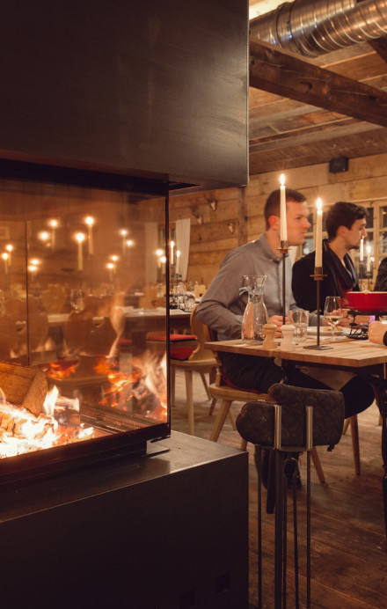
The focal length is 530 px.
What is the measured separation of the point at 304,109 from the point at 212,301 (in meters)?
4.14

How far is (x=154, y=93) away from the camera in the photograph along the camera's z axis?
4.15 ft

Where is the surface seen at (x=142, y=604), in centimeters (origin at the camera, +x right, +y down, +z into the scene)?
(-11, 67, 120)

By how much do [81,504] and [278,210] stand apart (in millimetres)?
1897

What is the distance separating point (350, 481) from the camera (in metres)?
2.47

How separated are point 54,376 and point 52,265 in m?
0.28

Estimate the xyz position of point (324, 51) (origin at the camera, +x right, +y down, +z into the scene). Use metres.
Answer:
(0.90, -1.74, 3.66)

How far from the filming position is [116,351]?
1479 millimetres

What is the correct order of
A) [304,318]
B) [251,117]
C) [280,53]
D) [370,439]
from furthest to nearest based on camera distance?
1. [251,117]
2. [280,53]
3. [370,439]
4. [304,318]

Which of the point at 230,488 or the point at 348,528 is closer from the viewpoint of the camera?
the point at 230,488

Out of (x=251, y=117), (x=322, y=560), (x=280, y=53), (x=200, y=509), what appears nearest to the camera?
(x=200, y=509)

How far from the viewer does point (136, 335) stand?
1491 millimetres

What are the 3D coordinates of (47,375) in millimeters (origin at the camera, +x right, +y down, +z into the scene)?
(-359, 175, 1313)

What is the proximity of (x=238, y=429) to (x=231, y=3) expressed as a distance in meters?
1.13

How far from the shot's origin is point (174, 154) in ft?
4.30

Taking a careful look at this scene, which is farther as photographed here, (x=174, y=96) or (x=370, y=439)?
(x=370, y=439)

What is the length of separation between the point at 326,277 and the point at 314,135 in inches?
153

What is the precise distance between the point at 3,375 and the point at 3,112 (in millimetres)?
596

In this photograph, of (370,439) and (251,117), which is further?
(251,117)

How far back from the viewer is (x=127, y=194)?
141 centimetres

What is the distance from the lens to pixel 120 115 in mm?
1210

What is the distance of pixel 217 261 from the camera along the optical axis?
27.2 feet

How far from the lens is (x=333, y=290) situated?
3162mm
